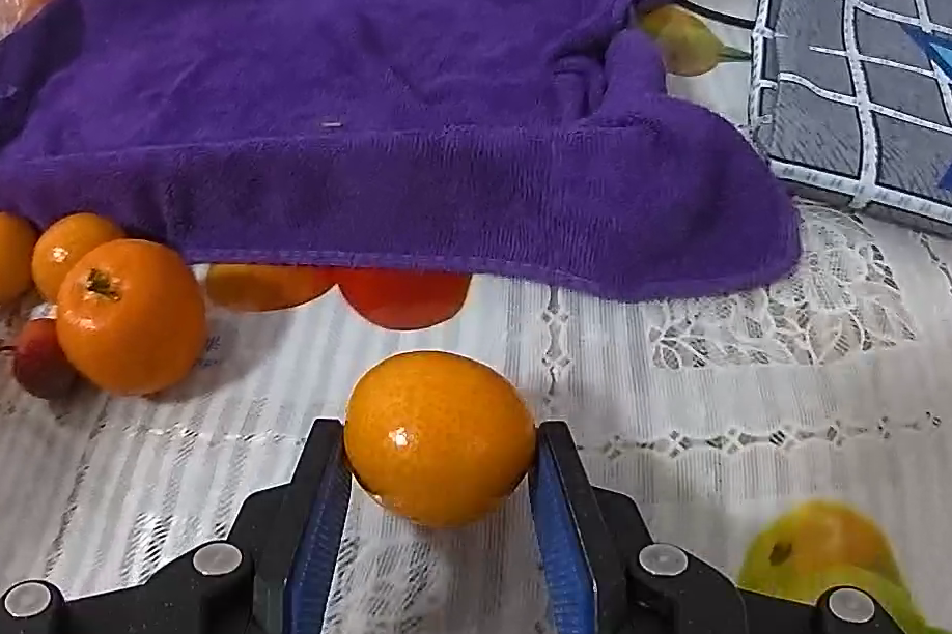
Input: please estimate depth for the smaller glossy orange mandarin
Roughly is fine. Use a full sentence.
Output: The smaller glossy orange mandarin sits 10 cm from the camera.
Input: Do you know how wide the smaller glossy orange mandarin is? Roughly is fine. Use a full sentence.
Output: The breadth of the smaller glossy orange mandarin is about 3 cm.
